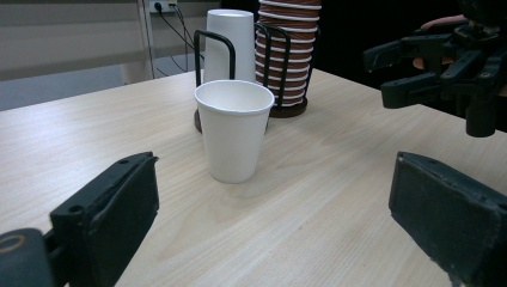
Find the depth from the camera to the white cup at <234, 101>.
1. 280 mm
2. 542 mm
1
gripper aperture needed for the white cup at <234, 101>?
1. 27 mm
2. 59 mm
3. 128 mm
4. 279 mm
2
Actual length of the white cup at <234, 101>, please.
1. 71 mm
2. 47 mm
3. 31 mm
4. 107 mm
4
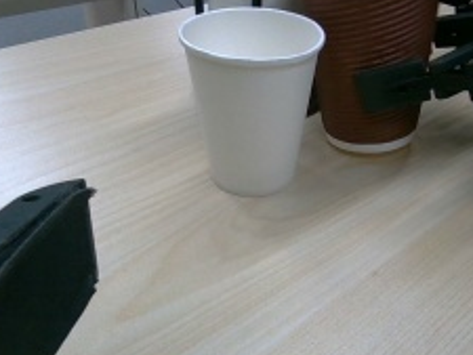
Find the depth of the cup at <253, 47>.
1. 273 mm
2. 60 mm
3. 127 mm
1
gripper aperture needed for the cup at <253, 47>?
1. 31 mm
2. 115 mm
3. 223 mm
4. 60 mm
4
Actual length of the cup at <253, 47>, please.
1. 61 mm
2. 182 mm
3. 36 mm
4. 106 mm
4
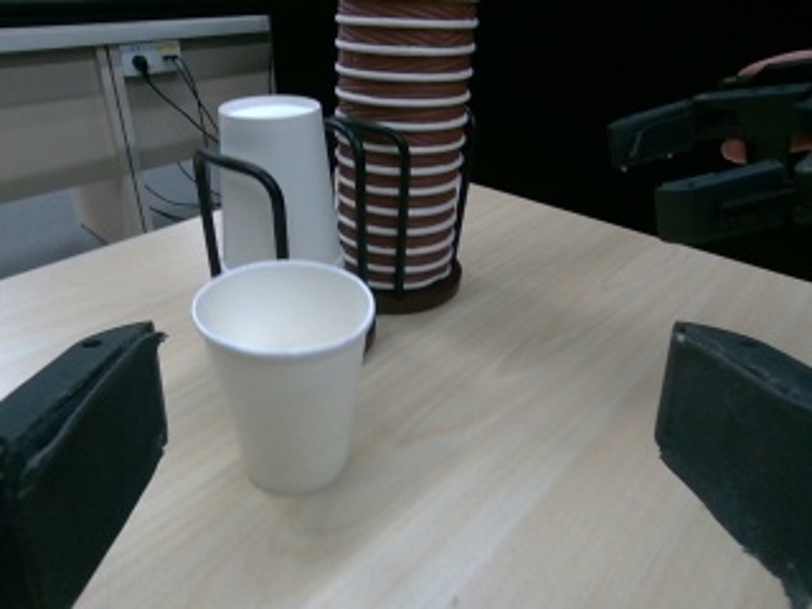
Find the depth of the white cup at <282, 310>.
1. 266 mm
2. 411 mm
1
